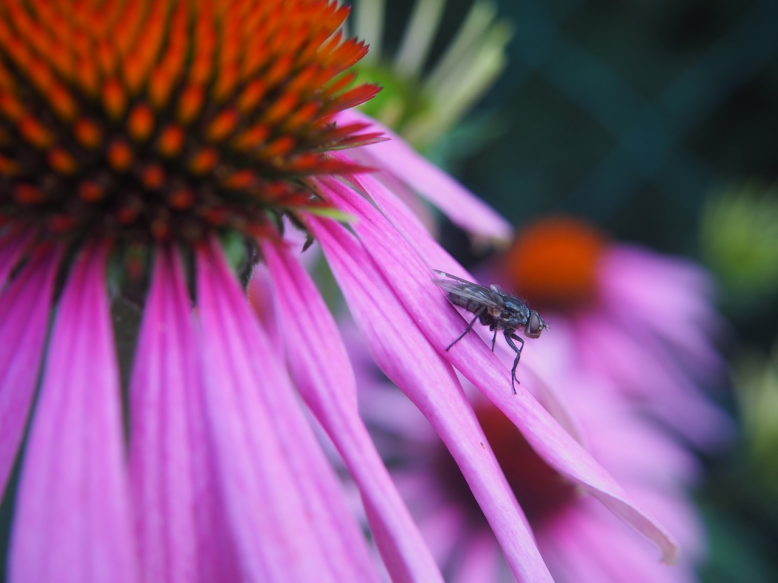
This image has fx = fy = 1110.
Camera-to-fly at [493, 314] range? 7.4 cm.
